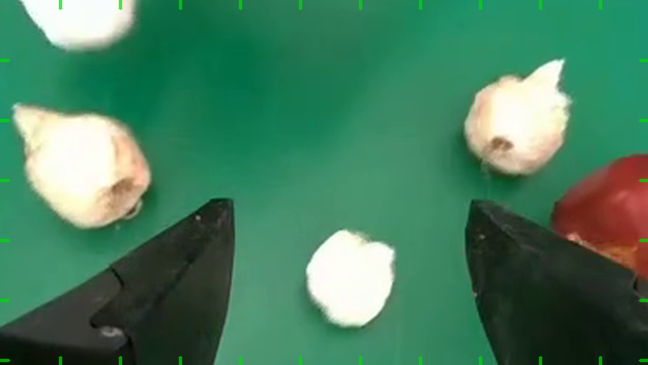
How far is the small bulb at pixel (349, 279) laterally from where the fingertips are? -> 0.013m right
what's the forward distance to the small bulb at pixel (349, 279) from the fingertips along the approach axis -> approximately 0.073m
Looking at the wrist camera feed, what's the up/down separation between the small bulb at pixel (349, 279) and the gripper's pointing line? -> 0.063m down
